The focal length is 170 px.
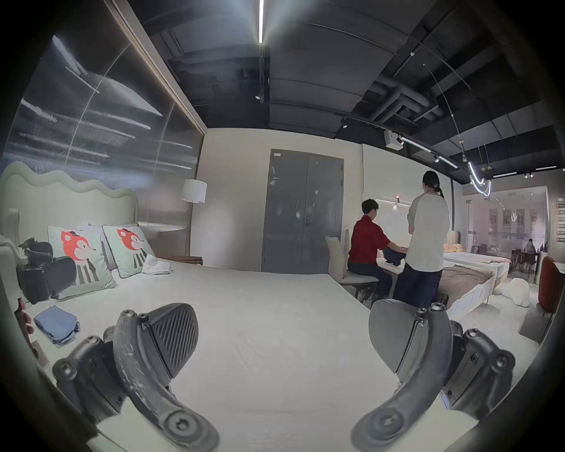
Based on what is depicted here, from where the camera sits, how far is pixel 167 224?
6.665 feet

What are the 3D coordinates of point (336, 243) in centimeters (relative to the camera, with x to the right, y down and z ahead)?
(50.1, 15.6, 148.3)

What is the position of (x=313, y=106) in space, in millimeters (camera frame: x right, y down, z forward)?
(467, -1819, 2085)

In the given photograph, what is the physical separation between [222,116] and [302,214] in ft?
8.386

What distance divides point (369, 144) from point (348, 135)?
513mm

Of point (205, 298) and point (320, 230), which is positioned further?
point (320, 230)

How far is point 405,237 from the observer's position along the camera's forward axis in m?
3.072

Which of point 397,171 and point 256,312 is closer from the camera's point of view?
point 256,312

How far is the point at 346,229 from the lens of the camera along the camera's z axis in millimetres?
2992

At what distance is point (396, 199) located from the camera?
305.3 centimetres

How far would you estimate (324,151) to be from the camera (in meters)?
2.964

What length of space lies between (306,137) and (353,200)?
153.5cm

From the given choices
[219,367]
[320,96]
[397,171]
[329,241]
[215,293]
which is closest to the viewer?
[219,367]

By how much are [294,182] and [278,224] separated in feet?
2.610

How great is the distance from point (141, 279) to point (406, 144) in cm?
526.8

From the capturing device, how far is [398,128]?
2995 mm

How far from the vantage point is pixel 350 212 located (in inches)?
118.60

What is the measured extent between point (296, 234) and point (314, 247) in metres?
0.417

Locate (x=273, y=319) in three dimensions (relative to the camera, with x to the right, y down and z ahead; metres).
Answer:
(-0.036, 0.396, 0.641)

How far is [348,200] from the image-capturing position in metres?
3.010

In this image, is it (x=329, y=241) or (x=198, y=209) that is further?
(x=198, y=209)

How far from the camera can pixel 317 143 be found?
2.952 m

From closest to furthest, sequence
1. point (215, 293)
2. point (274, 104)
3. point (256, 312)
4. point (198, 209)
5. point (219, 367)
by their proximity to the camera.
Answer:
point (219, 367) → point (256, 312) → point (215, 293) → point (274, 104) → point (198, 209)
